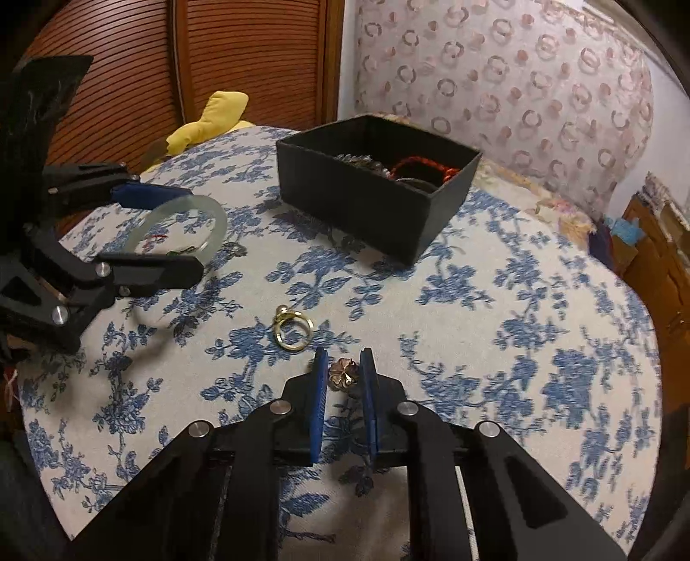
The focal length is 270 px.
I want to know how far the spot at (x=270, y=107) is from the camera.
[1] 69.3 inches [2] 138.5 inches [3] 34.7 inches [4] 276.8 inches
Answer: [3] 34.7 inches
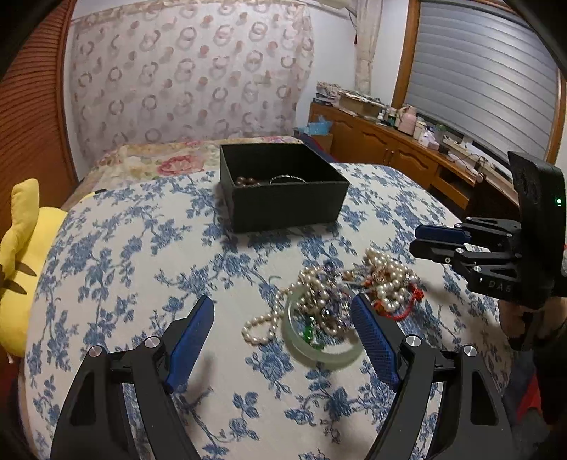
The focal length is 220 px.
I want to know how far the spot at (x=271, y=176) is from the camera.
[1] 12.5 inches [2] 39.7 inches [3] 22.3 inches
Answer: [1] 12.5 inches
